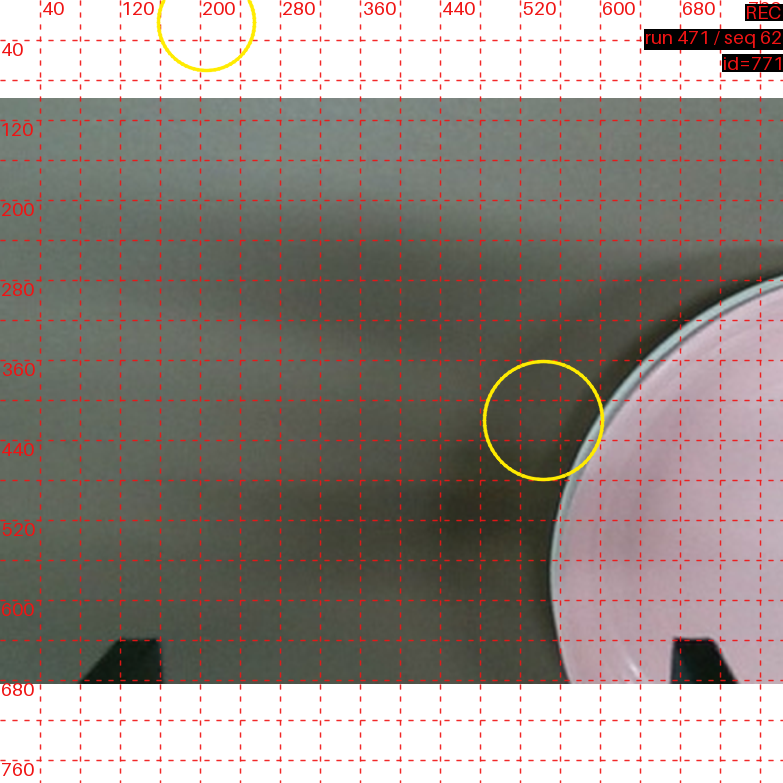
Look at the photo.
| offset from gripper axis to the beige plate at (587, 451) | 46 millimeters right; 11 millimeters up |
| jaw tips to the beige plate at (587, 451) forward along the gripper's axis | 124 millimeters |
